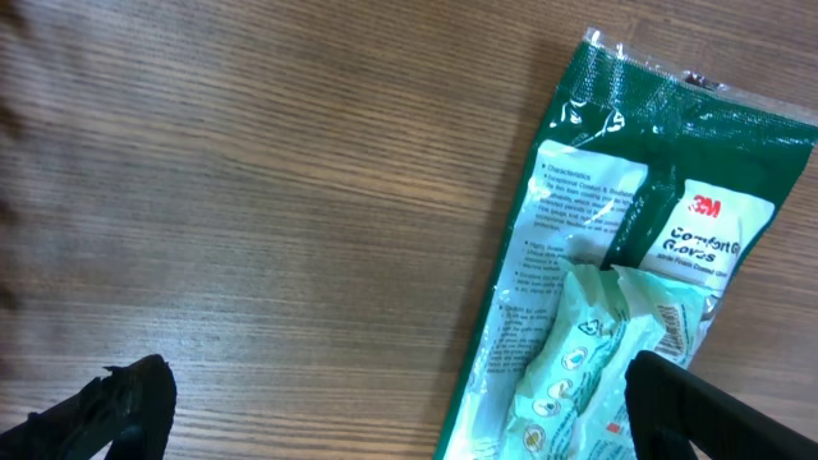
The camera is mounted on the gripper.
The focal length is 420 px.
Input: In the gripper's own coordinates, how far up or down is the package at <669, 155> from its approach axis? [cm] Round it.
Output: It's 2 centimeters up in the gripper's frame.
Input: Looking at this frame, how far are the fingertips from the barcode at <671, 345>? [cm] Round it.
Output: 15 centimeters away.
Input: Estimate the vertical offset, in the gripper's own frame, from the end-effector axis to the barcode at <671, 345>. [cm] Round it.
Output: You'd move 5 centimeters down.
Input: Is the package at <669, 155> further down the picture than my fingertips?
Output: No.
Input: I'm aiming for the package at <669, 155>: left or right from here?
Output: Right, judging by the image.
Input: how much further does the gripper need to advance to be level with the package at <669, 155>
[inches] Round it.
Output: The package at <669, 155>: 4 inches.
